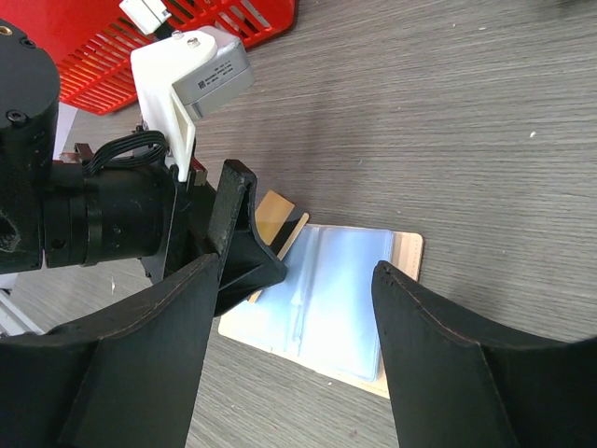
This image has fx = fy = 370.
Measured in 3D, the distance from the surface at (342,245) to the surface at (445,78) is 13.9 centimetres.
From the viewpoint of this photo, the surface at (554,196) is 20.0 centimetres away.
The surface at (506,28) and the surface at (554,196) sit about 12.2 centimetres from each other.
The distance between the lens and the surface at (445,78) is 25.7 centimetres.
The camera is separated from the surface at (342,245) by 25.6 centimetres.
The distance from the camera to the surface at (506,28) comes out to 24.0 centimetres.
